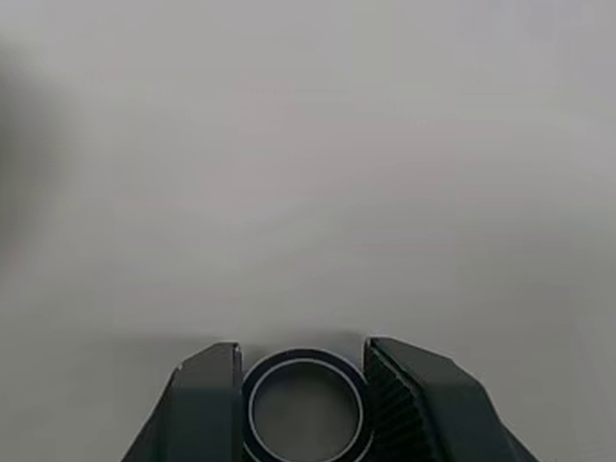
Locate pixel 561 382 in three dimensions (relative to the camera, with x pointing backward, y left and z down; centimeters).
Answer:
(-10.9, -3.7, 2.3)

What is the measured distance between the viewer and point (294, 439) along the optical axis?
9.3 cm

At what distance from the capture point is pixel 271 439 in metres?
0.09

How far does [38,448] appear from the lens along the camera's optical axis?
96mm

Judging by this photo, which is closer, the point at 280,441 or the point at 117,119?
the point at 280,441

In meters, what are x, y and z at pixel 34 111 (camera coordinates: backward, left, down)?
(-0.131, 0.052, -0.023)

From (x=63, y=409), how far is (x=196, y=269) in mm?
31

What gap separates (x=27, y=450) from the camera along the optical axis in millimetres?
95

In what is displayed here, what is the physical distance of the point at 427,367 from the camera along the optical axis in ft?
0.27

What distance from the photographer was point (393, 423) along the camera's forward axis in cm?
8.1

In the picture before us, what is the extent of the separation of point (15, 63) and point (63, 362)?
67mm

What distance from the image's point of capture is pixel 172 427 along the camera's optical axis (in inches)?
2.70

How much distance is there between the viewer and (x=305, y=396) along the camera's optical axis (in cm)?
9.6

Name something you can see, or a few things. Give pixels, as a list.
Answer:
- tiny loose ring [301,416]

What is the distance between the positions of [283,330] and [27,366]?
4.0 centimetres
